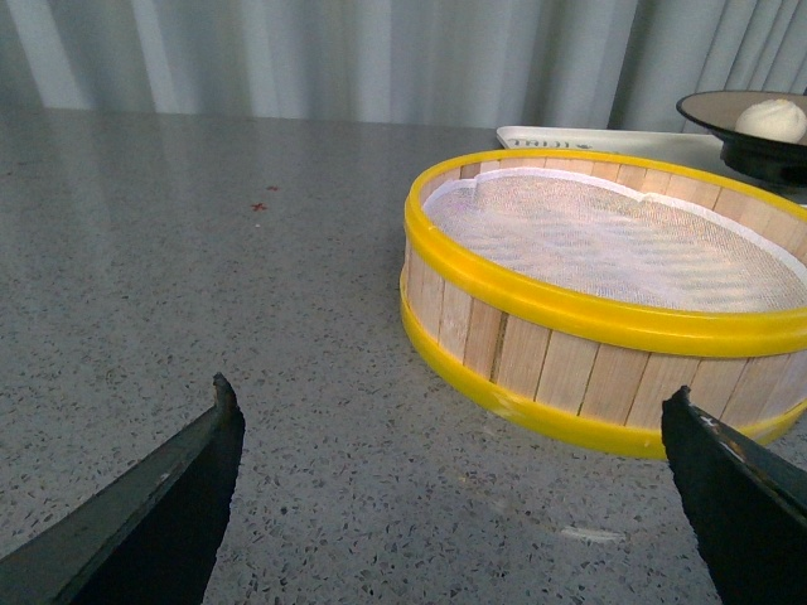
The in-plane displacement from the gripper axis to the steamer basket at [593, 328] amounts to 2.3 inches right and 1.0 inches down.
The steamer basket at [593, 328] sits 3.9 inches from the gripper's fingertips.
